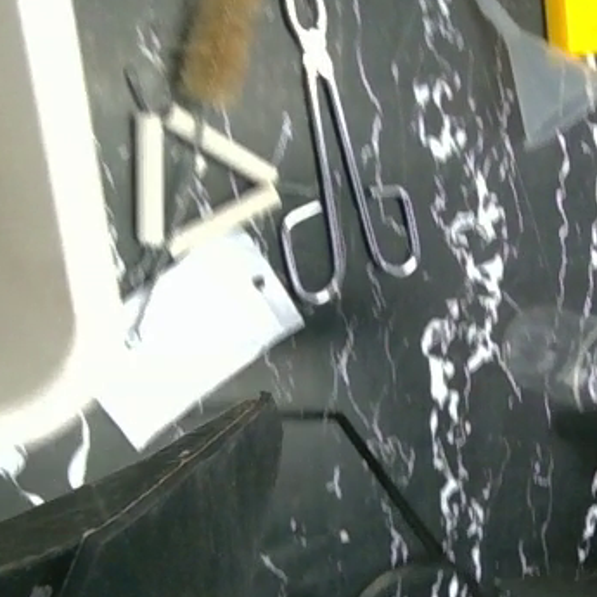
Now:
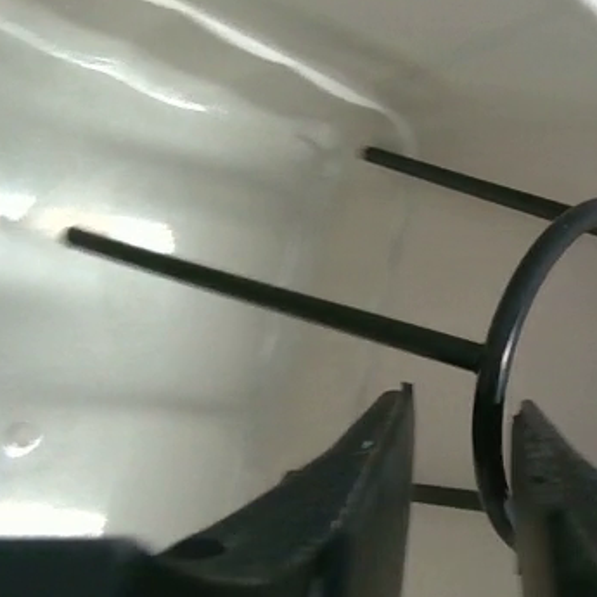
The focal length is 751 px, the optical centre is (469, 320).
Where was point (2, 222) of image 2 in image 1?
out of view
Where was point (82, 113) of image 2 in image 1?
out of view
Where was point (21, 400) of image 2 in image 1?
out of view
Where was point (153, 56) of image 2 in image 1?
out of view
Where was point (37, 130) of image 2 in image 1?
out of view
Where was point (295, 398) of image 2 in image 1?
out of view
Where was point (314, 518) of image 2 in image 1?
on the gripper
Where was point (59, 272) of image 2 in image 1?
out of view
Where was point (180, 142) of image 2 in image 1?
out of view
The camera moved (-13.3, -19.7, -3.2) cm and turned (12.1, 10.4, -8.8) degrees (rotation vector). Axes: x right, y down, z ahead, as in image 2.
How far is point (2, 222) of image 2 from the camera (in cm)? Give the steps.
In image 1: out of view, so can't triangulate
Depth ≈ 21.0 cm
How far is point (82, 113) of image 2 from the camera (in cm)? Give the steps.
In image 1: out of view, so can't triangulate
Depth ≈ 22.1 cm
